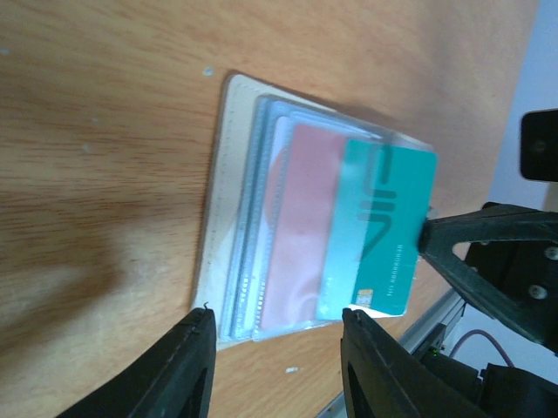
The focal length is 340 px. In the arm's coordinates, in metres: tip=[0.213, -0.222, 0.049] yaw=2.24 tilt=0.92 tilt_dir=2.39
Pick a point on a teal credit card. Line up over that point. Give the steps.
Teal credit card: at (386, 180)
Spot straight below the gripper: (188, 279)
Offset right in the image ≈ 0.092 m
Offset up in the image ≈ 0.021 m
Image right, in the arm's axes = (cos(yaw), sin(yaw)) = (cos(2.24), sin(2.24)) = (-0.620, 0.784)
Image up, in the arm's axes = (-sin(yaw), cos(yaw)) = (-0.784, -0.620)
Move = offset right × image right + offset up × image up = 0.092 × (-0.620, 0.784) + 0.021 × (-0.784, -0.620) = (-0.074, 0.059) m
Goal = tip + move = (0.213, -0.222) + (-0.074, 0.059) = (0.139, -0.163) m
Length of the move = √((-0.074)² + 0.059²) = 0.095 m
Lined up already (within 0.02 m)? 0.095 ≥ 0.02, so no
